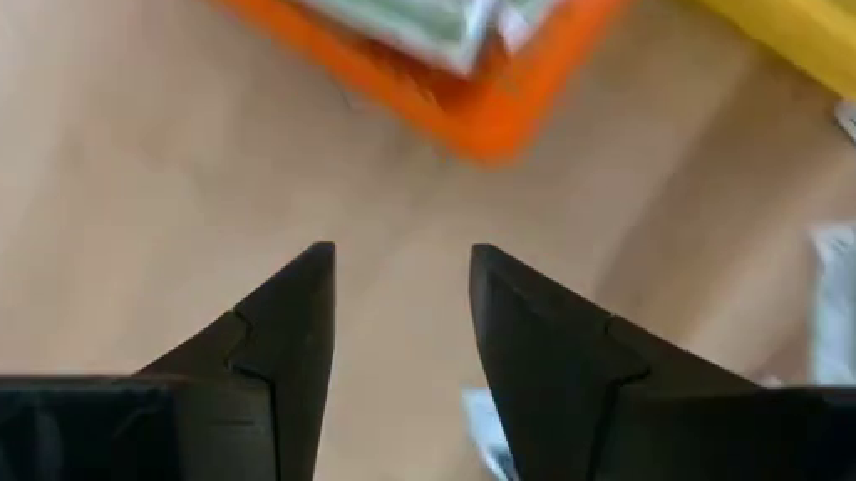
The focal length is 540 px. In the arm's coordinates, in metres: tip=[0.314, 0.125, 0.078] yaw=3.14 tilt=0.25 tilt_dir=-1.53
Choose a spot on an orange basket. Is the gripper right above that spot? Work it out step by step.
Orange basket: pixel (486, 114)
Spot straight below the gripper: (389, 219)
Error right in the image ≈ 0.020 m
Error up in the image ≈ 0.034 m
Image right, in the arm's axes = (cos(yaw), sin(yaw)) = (cos(3.14), sin(3.14)) = (-1.000, 0.002)
Image up, in the arm's axes = (-sin(yaw), cos(yaw)) = (-0.002, -1.000)
Move = error right · image right + error up · image up = 0.020 · (-1.000, 0.002) + 0.034 · (-0.002, -1.000) = (-0.020, -0.034) m
Target = tip + move = (0.314, 0.125) + (-0.020, -0.034) = (0.294, 0.091) m
Length of the move = √((-0.020)² + (-0.034)²) = 0.039 m
Lined up (within 0.02 m)? 0.039 ≥ 0.02, so no
